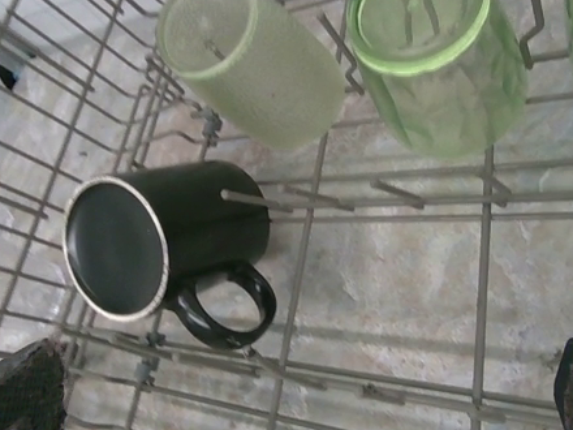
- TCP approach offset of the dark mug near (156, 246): 147 millimetres
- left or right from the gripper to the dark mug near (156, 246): Left
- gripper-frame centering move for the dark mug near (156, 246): 76 millimetres to the left / 70 millimetres down
